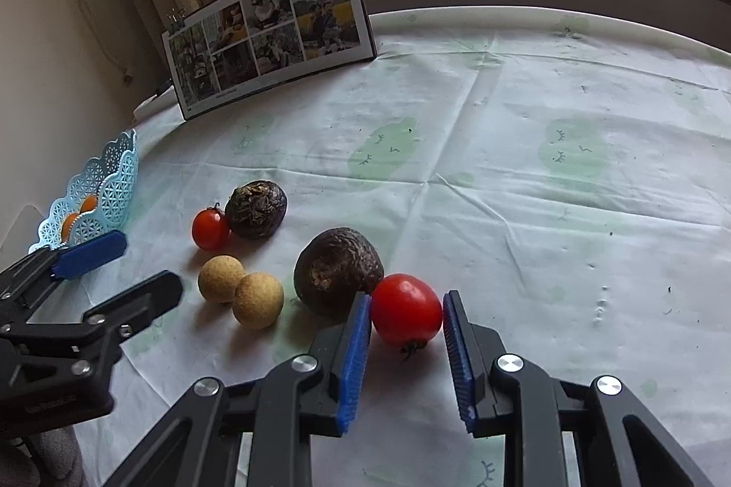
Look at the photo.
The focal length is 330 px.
Compare the dark wrinkled fruit with the tomato: which one is closer to the camera?
A) the tomato
B) the dark wrinkled fruit
A
How much is the width of the tomato?
A) 5.9 centimeters
B) 2.8 centimeters
B
How far back from the lens is the counter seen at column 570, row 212?
A) 15.1 centimeters
B) 32.9 centimeters
C) 3.2 centimeters
D) 6.9 centimeters
A
